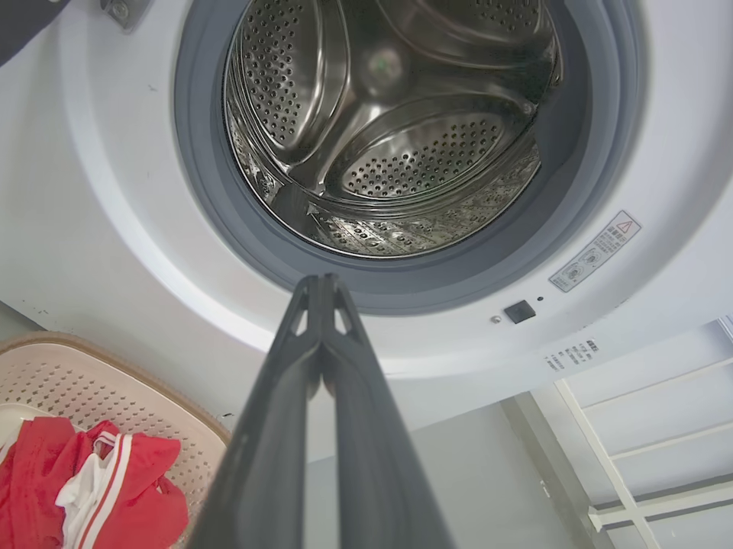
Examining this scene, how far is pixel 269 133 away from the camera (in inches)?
26.37

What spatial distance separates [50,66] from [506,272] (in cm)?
40.6

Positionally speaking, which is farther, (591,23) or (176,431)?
(176,431)

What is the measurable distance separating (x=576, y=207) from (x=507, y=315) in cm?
12.6

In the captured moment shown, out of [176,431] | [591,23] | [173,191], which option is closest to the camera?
[591,23]

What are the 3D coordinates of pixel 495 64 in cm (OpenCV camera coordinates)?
(19.7, -32.4, 58.3)

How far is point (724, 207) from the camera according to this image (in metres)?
0.287

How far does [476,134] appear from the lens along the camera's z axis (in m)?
0.666

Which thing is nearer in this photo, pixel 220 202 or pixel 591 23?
pixel 591 23

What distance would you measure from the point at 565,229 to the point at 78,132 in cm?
41.0

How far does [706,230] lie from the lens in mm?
300

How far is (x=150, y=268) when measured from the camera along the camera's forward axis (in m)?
0.352

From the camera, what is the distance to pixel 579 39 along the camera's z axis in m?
0.245

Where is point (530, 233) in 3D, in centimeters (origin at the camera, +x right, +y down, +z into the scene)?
(14.1, -3.6, 33.9)

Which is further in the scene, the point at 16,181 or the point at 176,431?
the point at 176,431

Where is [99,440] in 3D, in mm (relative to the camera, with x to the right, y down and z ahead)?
(-293, 184, 382)

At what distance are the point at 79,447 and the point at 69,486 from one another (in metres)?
0.043

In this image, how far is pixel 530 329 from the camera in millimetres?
395

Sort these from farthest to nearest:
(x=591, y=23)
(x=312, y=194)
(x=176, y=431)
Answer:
(x=312, y=194)
(x=176, y=431)
(x=591, y=23)

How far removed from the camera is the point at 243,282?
1.257ft

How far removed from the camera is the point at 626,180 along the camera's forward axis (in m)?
0.299

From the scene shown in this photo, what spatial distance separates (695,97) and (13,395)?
26.32 inches

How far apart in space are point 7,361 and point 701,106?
600 mm
